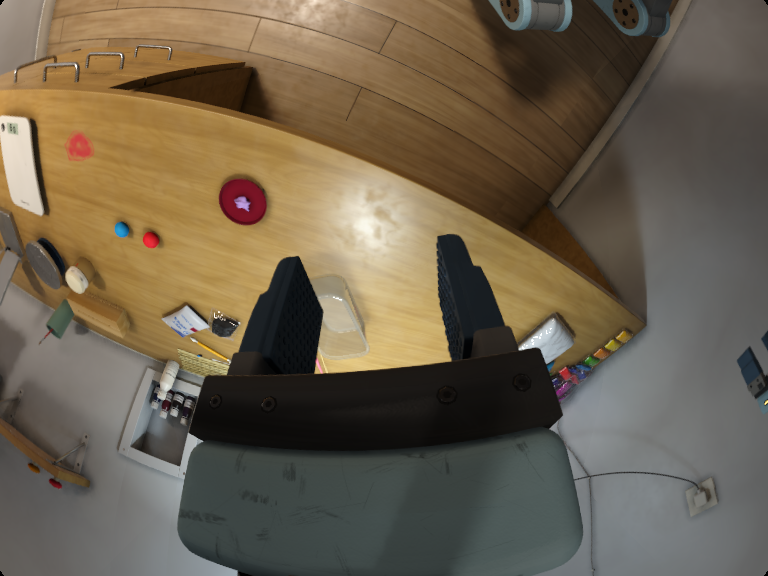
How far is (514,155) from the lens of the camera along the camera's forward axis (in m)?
1.006

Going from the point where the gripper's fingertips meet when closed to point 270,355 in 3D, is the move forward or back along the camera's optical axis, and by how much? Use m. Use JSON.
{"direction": "back", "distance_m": 0.047}

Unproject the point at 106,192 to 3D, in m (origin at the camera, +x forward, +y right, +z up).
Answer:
(0.297, -0.458, 0.158)

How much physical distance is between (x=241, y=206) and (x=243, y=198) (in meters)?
0.011

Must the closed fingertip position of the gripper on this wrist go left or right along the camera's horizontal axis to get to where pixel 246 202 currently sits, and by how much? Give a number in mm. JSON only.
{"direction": "left", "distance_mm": 176}

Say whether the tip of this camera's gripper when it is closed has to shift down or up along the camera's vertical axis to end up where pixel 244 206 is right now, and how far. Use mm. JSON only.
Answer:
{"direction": "up", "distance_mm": 103}

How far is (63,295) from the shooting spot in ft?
1.483

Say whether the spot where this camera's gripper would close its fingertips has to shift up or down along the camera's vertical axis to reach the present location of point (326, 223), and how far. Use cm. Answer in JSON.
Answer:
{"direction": "up", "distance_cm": 8.3}

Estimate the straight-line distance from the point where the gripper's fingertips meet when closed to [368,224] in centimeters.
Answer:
26.5

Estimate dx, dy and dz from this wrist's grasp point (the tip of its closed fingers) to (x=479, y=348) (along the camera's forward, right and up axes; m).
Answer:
(-0.058, 0.031, -0.021)

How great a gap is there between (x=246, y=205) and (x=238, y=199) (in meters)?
0.014

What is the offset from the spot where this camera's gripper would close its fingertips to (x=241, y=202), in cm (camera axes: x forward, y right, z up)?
(20.3, -18.2, 10.8)

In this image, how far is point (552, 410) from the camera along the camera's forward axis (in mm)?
52

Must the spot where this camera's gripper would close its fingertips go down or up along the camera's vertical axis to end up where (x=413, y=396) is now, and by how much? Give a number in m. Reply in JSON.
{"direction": "down", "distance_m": 0.029}

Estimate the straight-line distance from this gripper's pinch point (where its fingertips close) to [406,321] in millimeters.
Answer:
404

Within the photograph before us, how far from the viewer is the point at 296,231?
385mm

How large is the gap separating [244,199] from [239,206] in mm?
12

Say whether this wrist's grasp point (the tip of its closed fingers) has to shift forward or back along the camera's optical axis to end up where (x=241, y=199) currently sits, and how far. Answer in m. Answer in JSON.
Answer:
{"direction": "forward", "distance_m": 0.203}

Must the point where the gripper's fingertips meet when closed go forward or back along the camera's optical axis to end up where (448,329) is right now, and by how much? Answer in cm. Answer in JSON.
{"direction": "back", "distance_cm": 2.2}

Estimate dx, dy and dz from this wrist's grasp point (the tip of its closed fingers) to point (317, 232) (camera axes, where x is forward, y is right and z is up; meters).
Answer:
(0.257, -0.088, 0.072)
